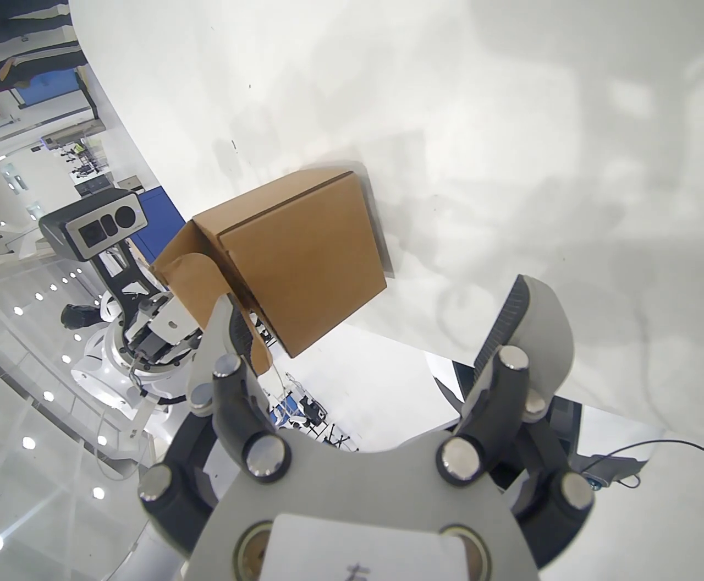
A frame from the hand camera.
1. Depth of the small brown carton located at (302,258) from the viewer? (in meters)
The camera is 0.142 m from the small brown carton located at (302,258).
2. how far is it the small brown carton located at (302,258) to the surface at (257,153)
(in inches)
roughly 5.4 in
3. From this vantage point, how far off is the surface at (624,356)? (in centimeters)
I'd estimate 11.2 cm.
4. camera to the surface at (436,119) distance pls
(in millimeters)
110 mm or so.
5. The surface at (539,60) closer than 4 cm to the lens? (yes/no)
no
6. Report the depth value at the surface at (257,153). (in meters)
Maybe 0.220 m.
